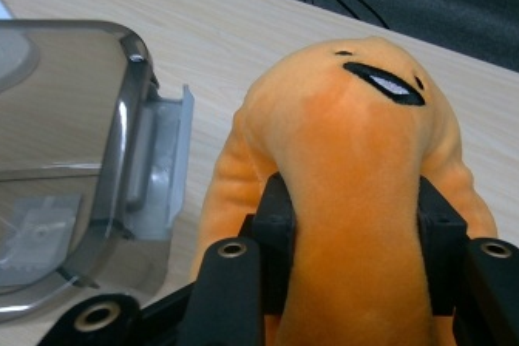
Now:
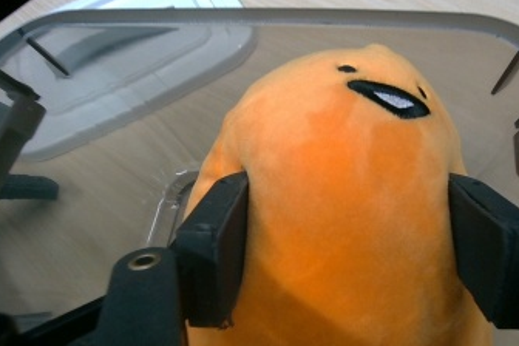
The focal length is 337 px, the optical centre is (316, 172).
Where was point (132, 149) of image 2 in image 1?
out of view
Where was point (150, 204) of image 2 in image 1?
out of view
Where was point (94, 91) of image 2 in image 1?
out of view
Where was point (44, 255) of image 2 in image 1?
out of view
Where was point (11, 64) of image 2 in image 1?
out of view
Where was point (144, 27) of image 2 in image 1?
out of view
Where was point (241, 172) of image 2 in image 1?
moved
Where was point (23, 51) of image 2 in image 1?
out of view
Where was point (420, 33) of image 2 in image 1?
[62, 32]
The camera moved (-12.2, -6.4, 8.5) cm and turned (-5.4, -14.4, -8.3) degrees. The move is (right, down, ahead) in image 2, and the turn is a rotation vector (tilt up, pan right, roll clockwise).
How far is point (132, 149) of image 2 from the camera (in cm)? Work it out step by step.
Match in image 1: out of view, so can't triangulate
Depth by eye ≈ 27.7 cm
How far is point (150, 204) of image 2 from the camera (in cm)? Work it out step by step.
Match in image 1: out of view, so can't triangulate
Depth by eye ≈ 25.4 cm
